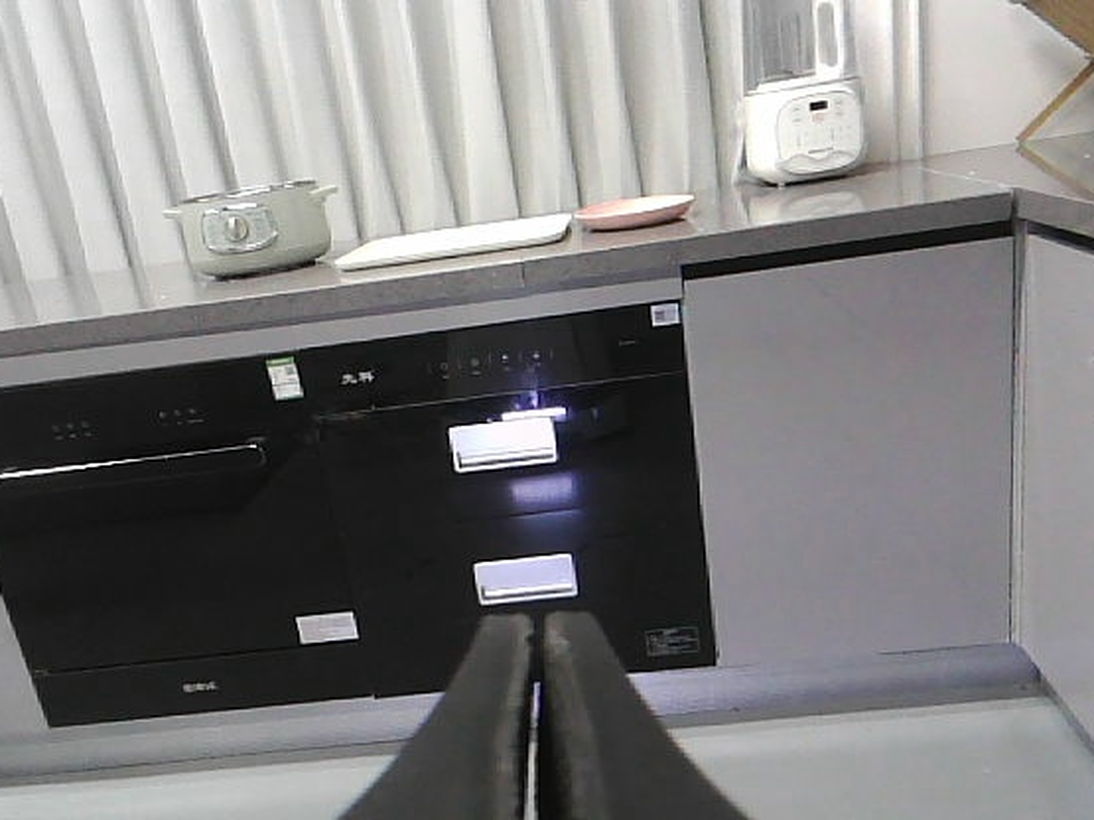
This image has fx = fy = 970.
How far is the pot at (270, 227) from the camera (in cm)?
161.0
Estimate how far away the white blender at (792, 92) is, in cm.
166.3
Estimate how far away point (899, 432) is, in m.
1.474
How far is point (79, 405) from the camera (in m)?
1.538
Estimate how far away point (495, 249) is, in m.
1.536
